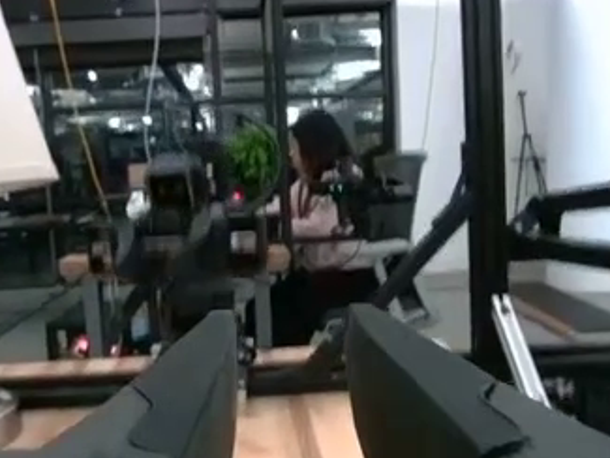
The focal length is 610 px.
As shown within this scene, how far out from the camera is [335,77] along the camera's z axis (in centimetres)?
495.1

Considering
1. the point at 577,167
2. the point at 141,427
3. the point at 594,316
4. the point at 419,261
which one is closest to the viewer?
the point at 141,427

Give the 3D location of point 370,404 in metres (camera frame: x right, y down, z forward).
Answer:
(0.010, 0.026, 0.092)

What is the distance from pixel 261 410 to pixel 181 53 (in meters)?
4.317

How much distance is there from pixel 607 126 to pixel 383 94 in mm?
1602

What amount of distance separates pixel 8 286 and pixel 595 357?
4498 mm

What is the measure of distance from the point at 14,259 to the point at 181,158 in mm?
4366

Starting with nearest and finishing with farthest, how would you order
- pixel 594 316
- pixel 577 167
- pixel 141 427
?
pixel 141 427 → pixel 594 316 → pixel 577 167

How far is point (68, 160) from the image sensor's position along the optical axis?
4.445 m

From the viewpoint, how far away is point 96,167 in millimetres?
4458

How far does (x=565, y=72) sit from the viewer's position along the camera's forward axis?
4.376m

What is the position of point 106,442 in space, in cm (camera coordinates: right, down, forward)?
(-2.0, 2.1, 5.9)

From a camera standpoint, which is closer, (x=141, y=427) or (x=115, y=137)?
(x=141, y=427)

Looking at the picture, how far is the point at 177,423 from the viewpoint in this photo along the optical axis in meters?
0.063

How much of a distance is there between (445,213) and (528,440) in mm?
714

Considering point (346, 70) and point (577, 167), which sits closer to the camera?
point (577, 167)

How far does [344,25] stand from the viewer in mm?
4924

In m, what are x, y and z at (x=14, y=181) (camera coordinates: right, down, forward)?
(-0.288, -0.047, 0.574)

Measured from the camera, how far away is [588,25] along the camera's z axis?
4285 millimetres

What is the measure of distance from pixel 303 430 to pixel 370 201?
67.33 inches

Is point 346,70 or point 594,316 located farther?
point 346,70

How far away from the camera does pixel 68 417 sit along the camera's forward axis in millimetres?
693

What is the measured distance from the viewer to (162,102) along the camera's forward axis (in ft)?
14.948
